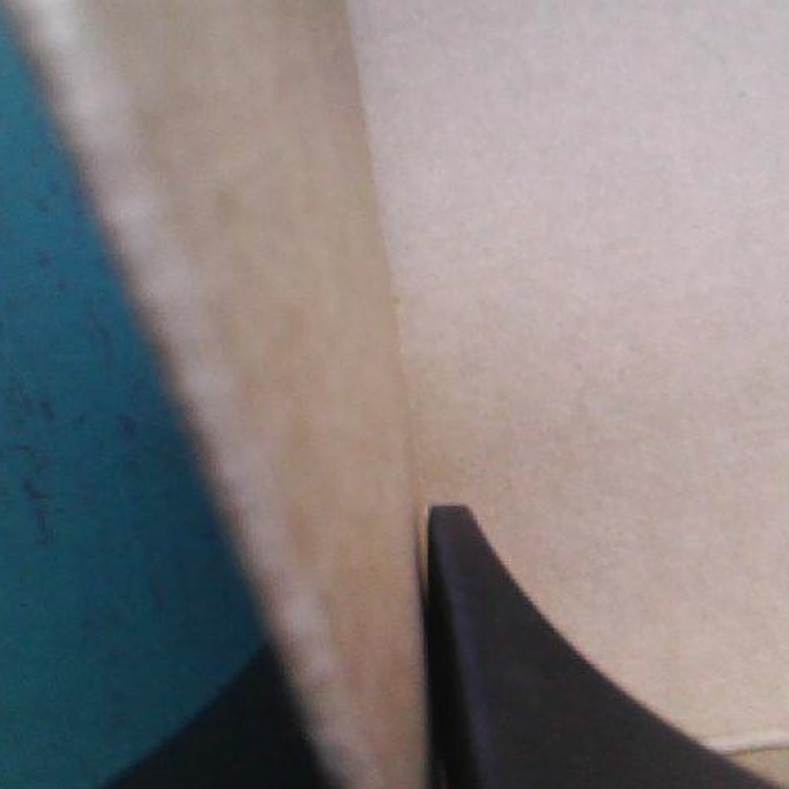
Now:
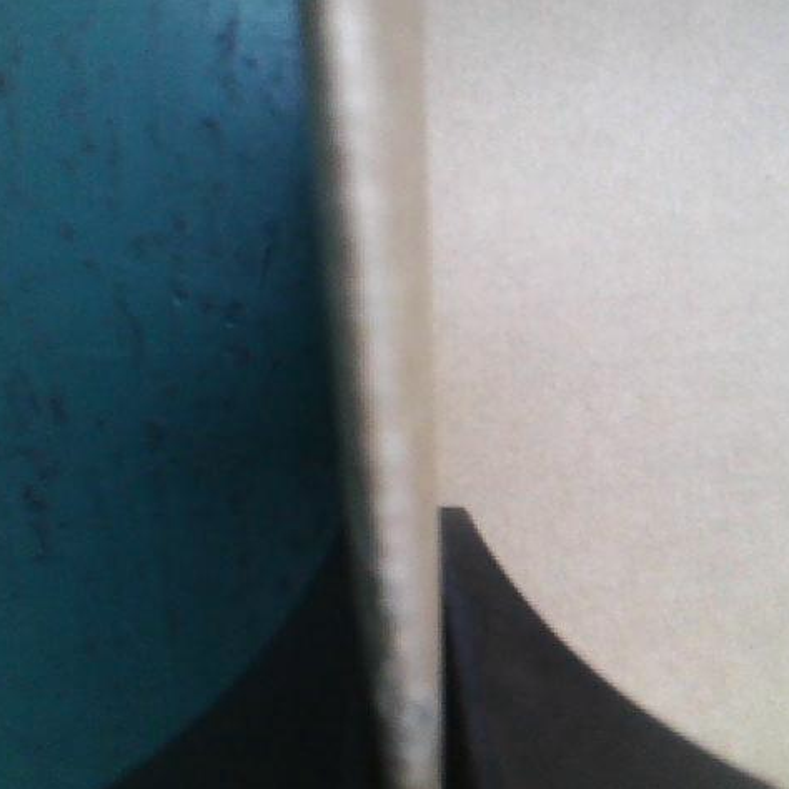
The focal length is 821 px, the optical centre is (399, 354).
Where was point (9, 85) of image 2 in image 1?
out of view
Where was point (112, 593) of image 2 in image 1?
[103, 569]
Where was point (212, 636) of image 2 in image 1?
[191, 604]
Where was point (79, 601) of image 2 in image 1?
[76, 578]
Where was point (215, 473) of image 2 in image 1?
[181, 456]
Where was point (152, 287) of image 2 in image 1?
[115, 299]
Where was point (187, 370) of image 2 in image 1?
[149, 368]
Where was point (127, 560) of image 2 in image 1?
[113, 538]
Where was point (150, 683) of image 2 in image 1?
[142, 650]
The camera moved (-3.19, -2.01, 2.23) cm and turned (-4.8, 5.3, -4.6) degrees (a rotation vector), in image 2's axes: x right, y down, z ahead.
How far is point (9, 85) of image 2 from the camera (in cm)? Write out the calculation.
In image 1: out of view, so can't triangulate
Depth ~ 14.1 cm
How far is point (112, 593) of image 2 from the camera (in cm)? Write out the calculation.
In image 1: (103, 569)
Lens distortion: small
With the camera's turn undone = (103, 569) rotated by (4.8, -5.3, 4.6) degrees = (6, 476)
Disparity in y = 476 - 593 = -117 px
Pixels from centre = 476 - 354 = 122 px
Depth = (focal length * move down - pixels from centre * move ahead) / disparity = (821 * (-2.01) - 122 * 2.23) / (-117) = (-1650.21 - 272.06) / (-117) = -1922.27 / (-117) = 16.4 cm
